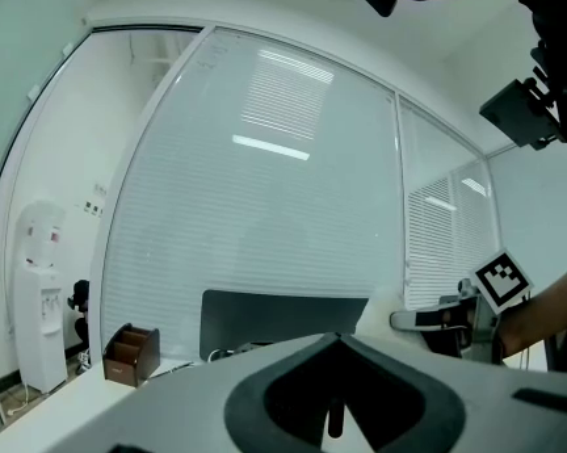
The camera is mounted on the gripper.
### Are the camera and the spot at pixel (230, 343) separated by more than 0.9 meters? (yes/no)
no

### Relative to the camera, is the spot at pixel (187, 99) farther off than the spot at pixel (173, 263)? (yes/no)
yes

### Work out how far the spot at pixel (379, 134) is from the spot at pixel (183, 355).
Best guess: 1.340 meters.

### What is the distance between the camera and the spot at pixel (294, 192)?
It's roughly 0.790 meters from the lens.

### Which of the spot at pixel (343, 181) and the spot at pixel (183, 355) is the camera farther from?
The spot at pixel (343, 181), I'd say.

### What's the depth to the spot at pixel (379, 134)?
That's 0.967 meters.

